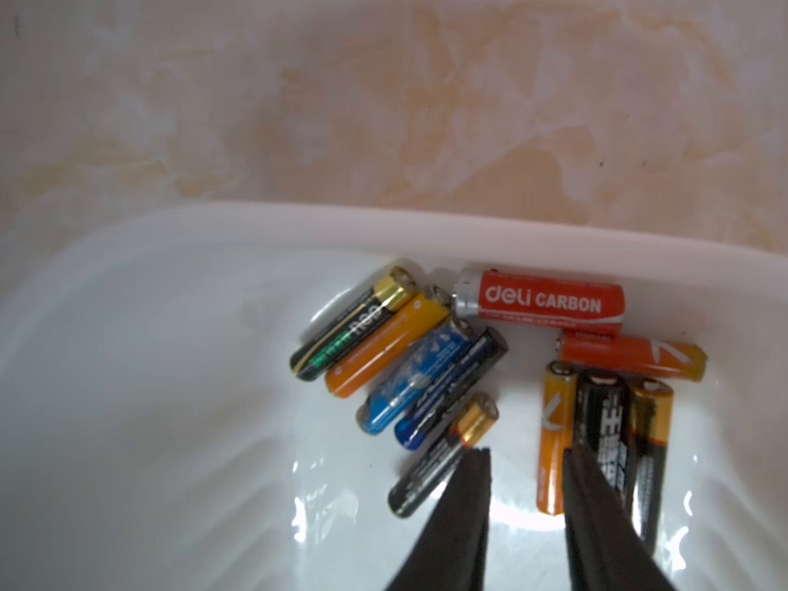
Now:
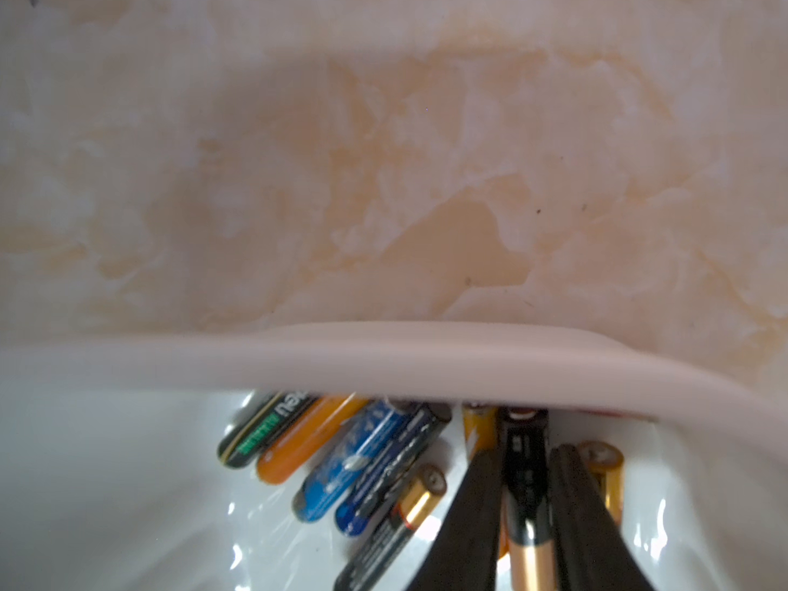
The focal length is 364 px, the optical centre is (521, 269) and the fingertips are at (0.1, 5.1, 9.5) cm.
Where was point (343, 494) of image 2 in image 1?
[404, 410]
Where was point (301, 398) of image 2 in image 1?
[374, 318]
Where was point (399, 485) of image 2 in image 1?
[455, 407]
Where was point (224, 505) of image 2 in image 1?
[290, 416]
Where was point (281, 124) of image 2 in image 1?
[362, 61]
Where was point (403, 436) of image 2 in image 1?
[464, 360]
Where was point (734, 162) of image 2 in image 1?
[785, 133]
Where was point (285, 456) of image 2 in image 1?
[353, 372]
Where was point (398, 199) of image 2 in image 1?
[470, 141]
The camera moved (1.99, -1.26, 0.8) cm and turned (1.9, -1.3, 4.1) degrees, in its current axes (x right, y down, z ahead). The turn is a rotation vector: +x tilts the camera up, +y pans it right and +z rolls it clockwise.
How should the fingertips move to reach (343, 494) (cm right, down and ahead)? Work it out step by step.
Match in image 1: (404, 410)
Lens distortion: small
Without the rotation = (404, 410) rotated by (-1.9, 1.3, -4.1) degrees = (422, 431)
Disparity in x = 422 - 343 = 79 px
Pixels from centre = 422 - 521 = -99 px
Depth = (focal length * move right - pixels from centre * move ahead) / disparity = (364 * 1.99 - (-99) * 0.8) / 79 = (724.36 - (-79.2)) / 79 = 803.56 / 79 = 10.2 cm
Right of the camera ≈ -5.0 cm
Down from the camera ≈ 5.9 cm
Offset = (right, down, depth) - fingertips = (-5.0, 5.9, 10.2) - (0.1, 5.1, 9.5) = (-5.1, 0.8, 0.7) cm
Between the fingers? no
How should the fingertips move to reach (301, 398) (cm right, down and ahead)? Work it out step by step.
Match in image 1: (374, 318)
Lens distortion: small
Without the rotation = (374, 318) rotated by (-1.9, 1.3, -4.1) degrees = (387, 340)
Disparity in x = 387 - 301 = 86 px
Pixels from centre = 387 - 521 = -134 px
Depth = (focal length * move right - pixels from centre * move ahead) / disparity = (364 * 1.99 - (-134) * 0.8) / 86 = (724.36 - (-107.2)) / 86 = 831.56 / 86 = 9.7 cm
Right of the camera ≈ -5.9 cm
Down from the camera ≈ 3.2 cm
Offset = (right, down, depth) - fingertips = (-5.9, 3.2, 9.7) - (0.1, 5.1, 9.5) = (-6.0, -1.9, 0.2) cm
Between the fingers? no
